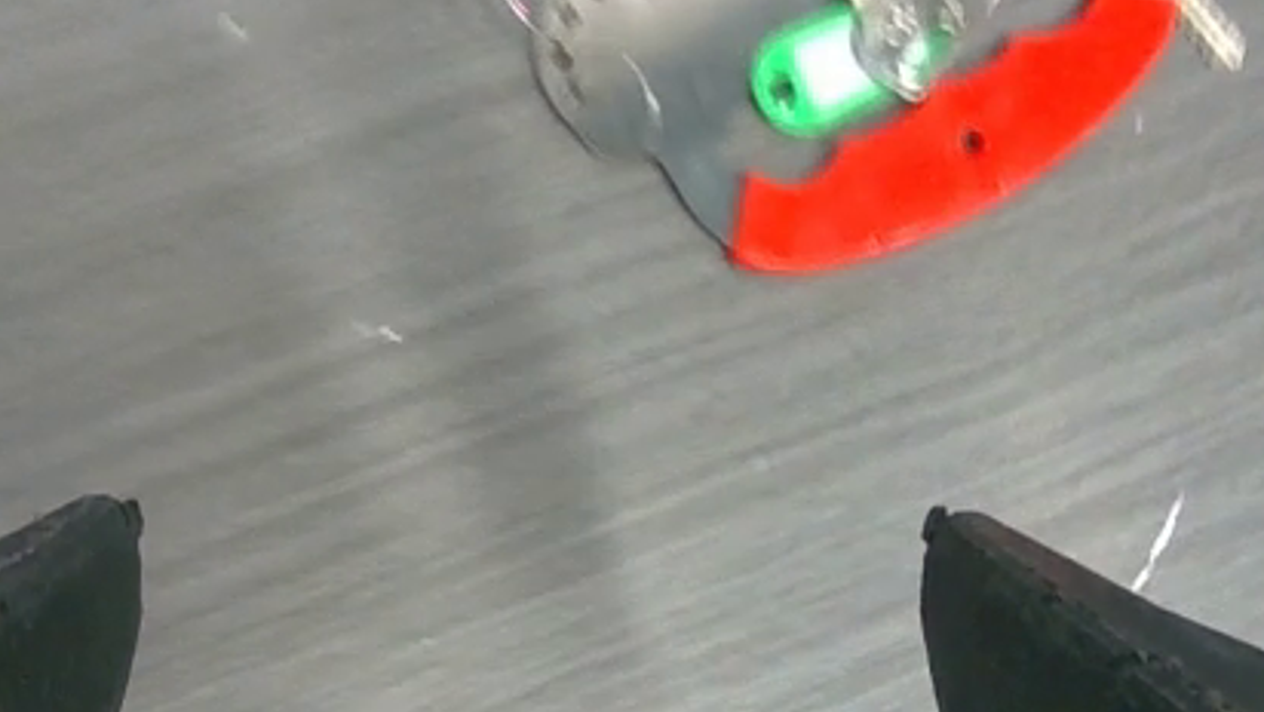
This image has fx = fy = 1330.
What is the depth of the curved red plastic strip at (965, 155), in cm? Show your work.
Actual size ≈ 2.7 cm
Opposite edges: (932, 96), (992, 203)
Apparent size = √((992 - 932)² + (203 - 96)²) = 123 px
Depth = focal length × actual size / apparent size = 1330 × 2.7 / 123 = 29.2 cm
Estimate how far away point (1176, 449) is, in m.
0.292
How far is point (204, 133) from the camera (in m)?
0.274
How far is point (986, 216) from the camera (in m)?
0.290
